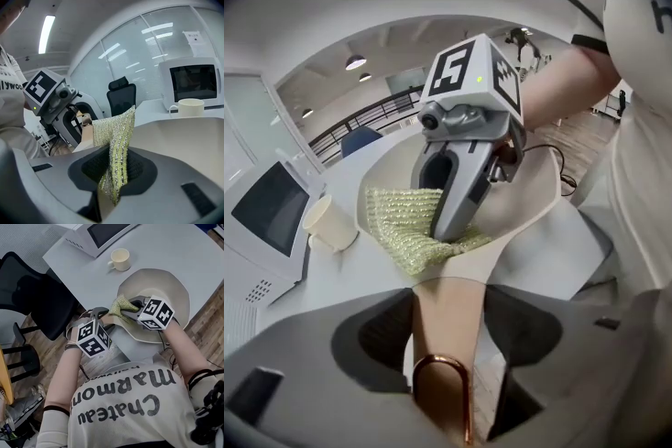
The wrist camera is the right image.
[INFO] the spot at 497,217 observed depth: 21.7 cm
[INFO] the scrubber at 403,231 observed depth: 10.3 cm
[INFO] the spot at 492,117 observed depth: 9.2 cm
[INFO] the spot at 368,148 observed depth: 64.7 cm
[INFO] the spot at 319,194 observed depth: 41.5 cm
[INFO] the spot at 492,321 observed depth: 7.8 cm
